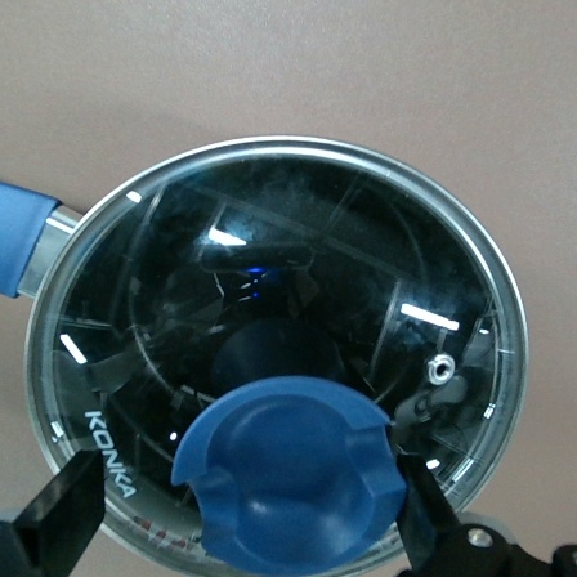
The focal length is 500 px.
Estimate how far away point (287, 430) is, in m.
0.13
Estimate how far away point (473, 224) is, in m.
0.16
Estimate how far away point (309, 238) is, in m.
0.17
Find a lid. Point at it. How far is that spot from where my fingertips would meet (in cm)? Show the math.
Where the fingertips would meet: at (250, 462), depth ≈ 16.4 cm
Lid: at (317, 254), depth ≈ 16.7 cm
Forward = object depth - fingertip depth = 16.7 - 16.4 = 0.3 cm
Right of the fingertips ≈ 2.2 cm
Down from the fingertips ≈ -6.9 cm
Distance = sqrt(forward^2 + right^2 + down^2) = sqrt(0.3^2 + 2.2^2 + (-6.9)^2) = 7.2 cm
